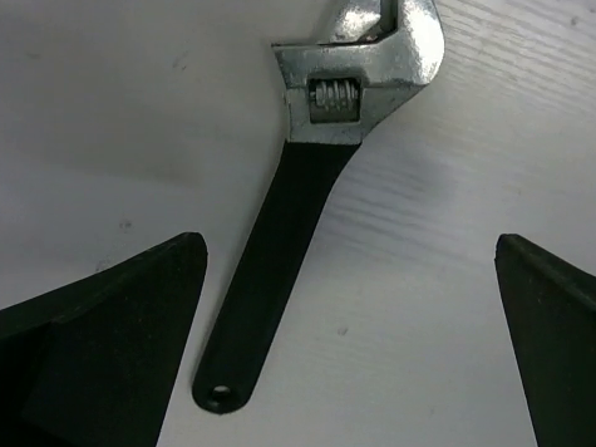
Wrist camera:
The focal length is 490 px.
Is the adjustable wrench positioned less than 3.6 inches from the arm's fingertips?
(A) No
(B) Yes
B
